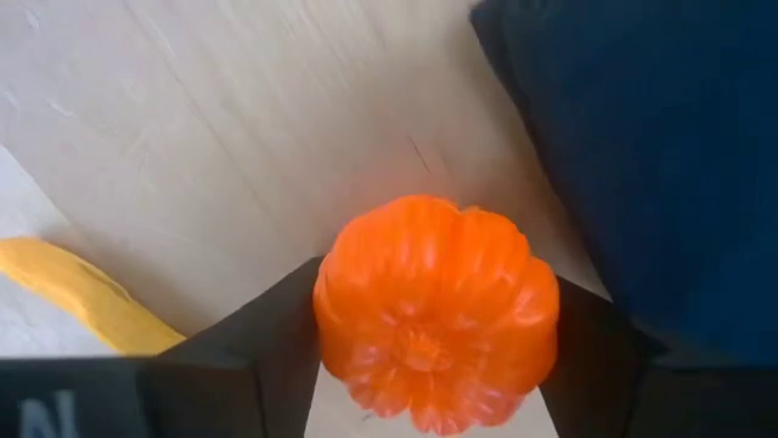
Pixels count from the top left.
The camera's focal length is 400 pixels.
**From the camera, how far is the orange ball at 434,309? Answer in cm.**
7.2 cm

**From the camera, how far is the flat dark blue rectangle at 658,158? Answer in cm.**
8.2 cm

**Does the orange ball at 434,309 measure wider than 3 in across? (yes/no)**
no

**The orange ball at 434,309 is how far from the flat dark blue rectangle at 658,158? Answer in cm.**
5.7 cm

